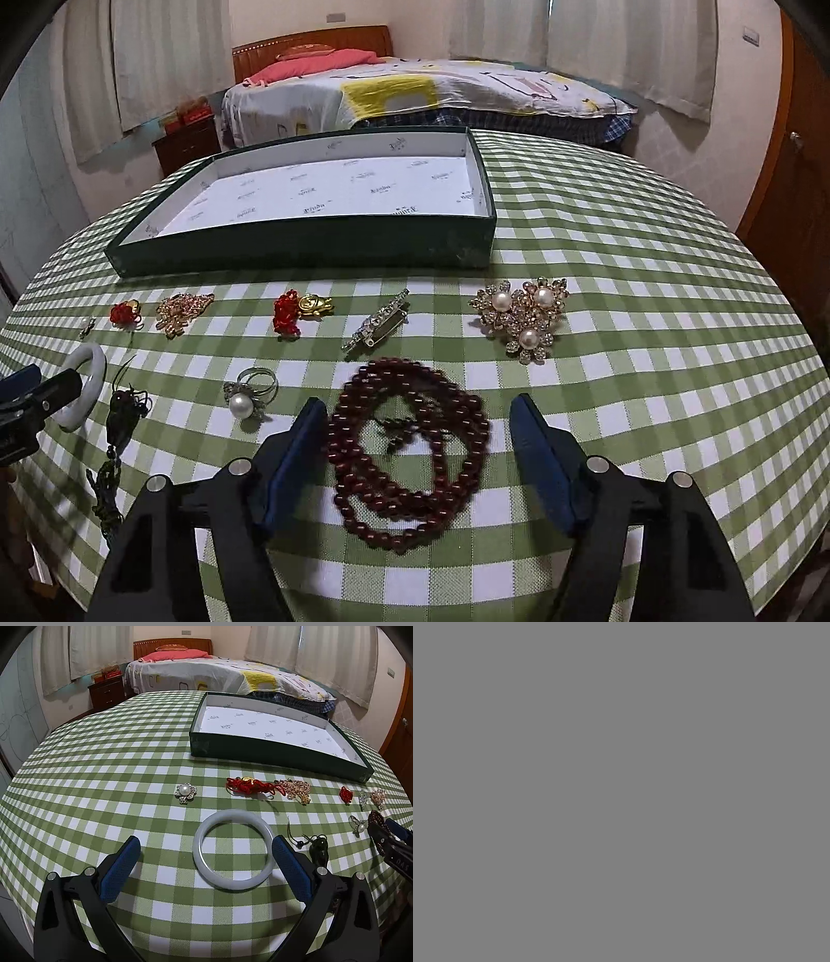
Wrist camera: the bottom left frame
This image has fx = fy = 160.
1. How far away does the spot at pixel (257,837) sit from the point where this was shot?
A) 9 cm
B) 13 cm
B
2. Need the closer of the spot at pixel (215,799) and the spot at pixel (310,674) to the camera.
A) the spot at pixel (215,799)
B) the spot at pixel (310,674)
A
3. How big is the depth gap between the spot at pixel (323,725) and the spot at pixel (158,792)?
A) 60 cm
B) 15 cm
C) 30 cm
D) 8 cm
B
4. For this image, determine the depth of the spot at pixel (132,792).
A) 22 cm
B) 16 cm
B
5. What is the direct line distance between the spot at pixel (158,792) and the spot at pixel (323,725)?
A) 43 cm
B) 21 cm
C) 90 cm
A
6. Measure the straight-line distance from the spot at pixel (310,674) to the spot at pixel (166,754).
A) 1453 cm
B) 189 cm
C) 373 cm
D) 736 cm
B
